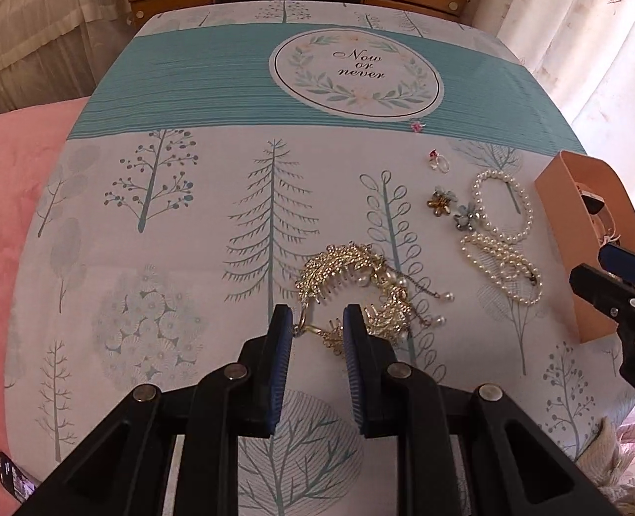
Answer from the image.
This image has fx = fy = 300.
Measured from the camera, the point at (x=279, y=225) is 0.205 m away.
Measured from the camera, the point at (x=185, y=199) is 0.207 m away.
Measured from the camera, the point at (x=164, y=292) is 0.180 m away.
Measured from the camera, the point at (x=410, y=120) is 0.259 m away.
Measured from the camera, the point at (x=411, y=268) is 0.200 m away.
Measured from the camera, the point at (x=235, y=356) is 0.170 m away.
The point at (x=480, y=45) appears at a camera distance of 0.367 m.
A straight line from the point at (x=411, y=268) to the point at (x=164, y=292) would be 0.165 m long.
